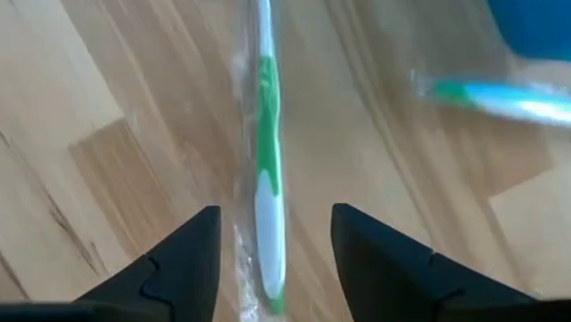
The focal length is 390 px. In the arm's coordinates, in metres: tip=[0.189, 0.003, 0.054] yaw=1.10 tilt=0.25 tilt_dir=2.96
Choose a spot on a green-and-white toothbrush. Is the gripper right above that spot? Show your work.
Green-and-white toothbrush: at (274, 253)
Going straight down, the gripper lands at: (280, 176)
Offset right in the image: about -0.002 m
Offset up in the image: about -0.037 m
Image right, in the arm's axes = (cos(yaw), sin(yaw)) = (cos(1.10), sin(1.10)) = (0.454, 0.891)
Image up, in the arm's axes = (-sin(yaw), cos(yaw)) = (-0.891, 0.454)
Move = offset right * image right + offset up * image up = -0.002 * (0.454, 0.891) + (-0.037) * (-0.891, 0.454) = (0.032, -0.019) m
Goal = tip + move = (0.189, 0.003) + (0.032, -0.019) = (0.221, -0.016) m
Distance to move = sqrt(0.032^2 + (-0.019)^2) = 0.037 m
Lined up (within 0.02 m)? 0.037 >= 0.02, so no
